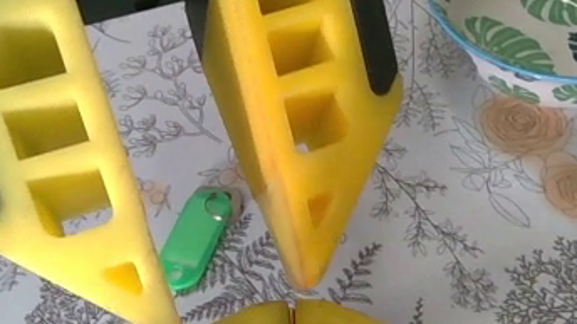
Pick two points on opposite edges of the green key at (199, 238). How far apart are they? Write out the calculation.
True size: about 2.1 cm
Opposite edges: (175, 225), (215, 247)
Size in pixels = sqrt((215 - 175)^2 + (247 - 225)^2) = 46 px
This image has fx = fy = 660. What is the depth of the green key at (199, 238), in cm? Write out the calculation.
Distance from the camera = focal length * true size / size in pixels = 660 * 2.1 / 46 = 30.1 cm
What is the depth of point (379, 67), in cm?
11.5
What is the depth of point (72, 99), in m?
0.100
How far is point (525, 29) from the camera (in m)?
0.329
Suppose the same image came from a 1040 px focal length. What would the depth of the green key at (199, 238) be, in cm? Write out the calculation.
Distance from the camera = focal length * true size / size in pixels = 1040 * 2.1 / 46 = 47.5 cm
